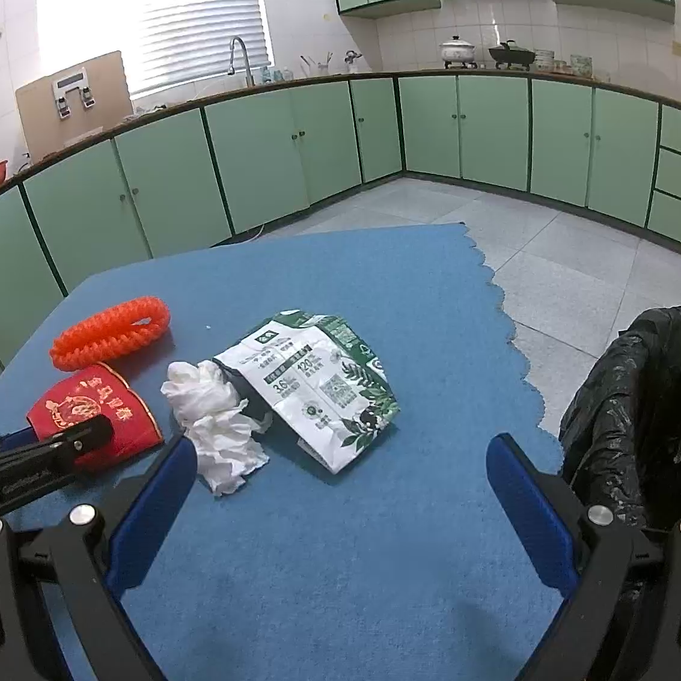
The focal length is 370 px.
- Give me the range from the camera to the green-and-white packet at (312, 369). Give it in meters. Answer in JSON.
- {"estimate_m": 0.201}
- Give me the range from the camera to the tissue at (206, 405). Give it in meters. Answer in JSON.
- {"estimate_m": 0.185}
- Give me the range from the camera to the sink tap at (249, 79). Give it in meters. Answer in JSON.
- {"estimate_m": 1.718}
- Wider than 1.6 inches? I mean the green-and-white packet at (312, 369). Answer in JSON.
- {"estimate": true}
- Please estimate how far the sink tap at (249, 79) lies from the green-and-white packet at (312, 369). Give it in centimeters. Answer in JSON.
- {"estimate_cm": 222.2}
